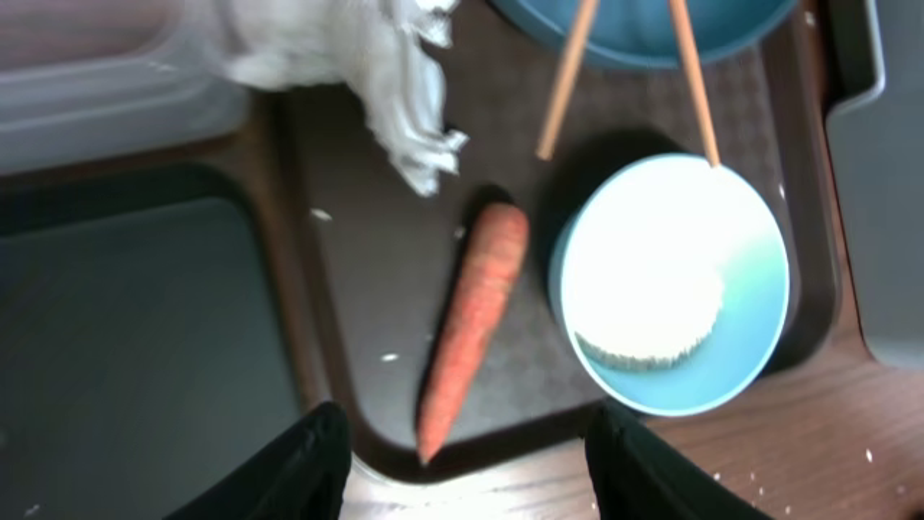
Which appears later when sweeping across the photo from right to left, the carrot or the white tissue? The white tissue
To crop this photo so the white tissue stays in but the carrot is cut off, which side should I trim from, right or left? Right
